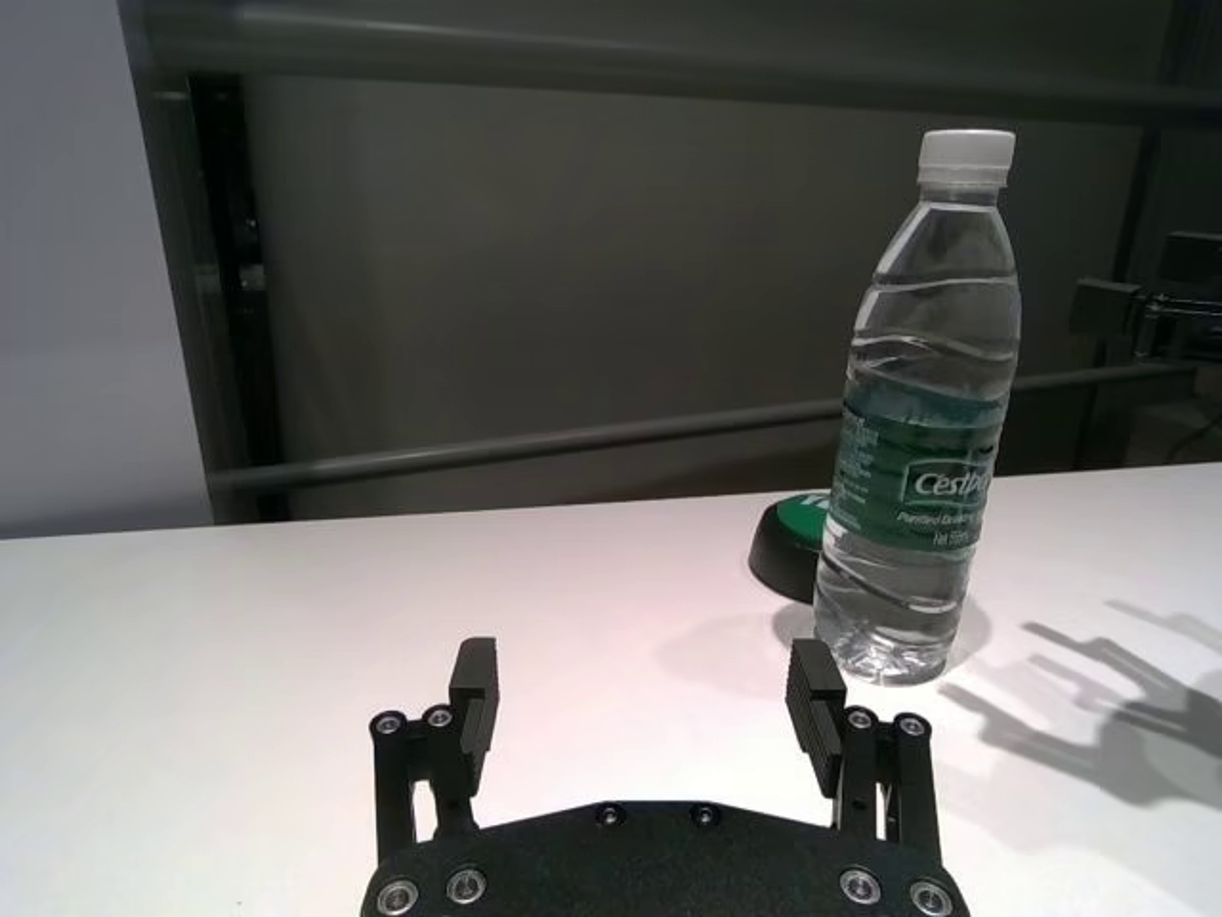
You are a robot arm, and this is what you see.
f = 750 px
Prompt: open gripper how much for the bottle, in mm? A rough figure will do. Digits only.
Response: 57

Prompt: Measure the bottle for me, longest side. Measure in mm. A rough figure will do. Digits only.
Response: 216

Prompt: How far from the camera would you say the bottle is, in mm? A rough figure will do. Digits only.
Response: 267

